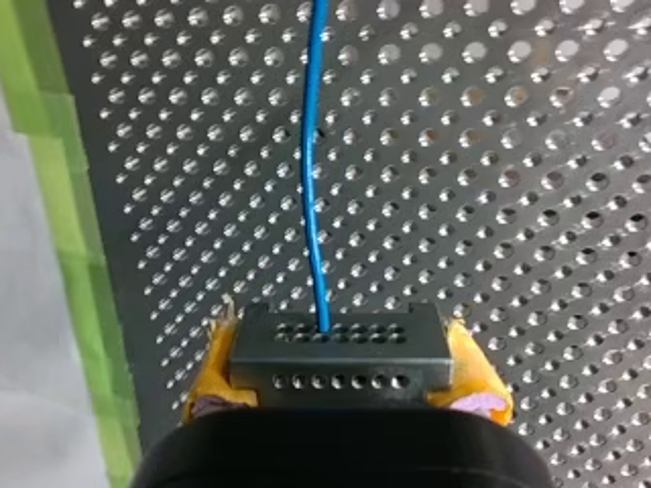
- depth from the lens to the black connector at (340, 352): 0.114 m
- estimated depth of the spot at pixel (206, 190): 0.366 m
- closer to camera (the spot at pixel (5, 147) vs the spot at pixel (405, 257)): The spot at pixel (405, 257)
